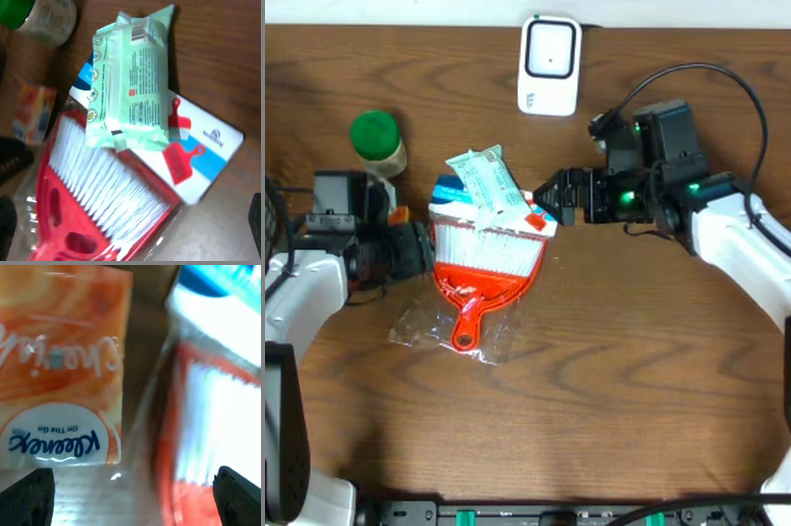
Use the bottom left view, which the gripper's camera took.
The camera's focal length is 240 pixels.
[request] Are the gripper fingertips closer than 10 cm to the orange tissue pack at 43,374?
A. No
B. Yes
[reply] B.
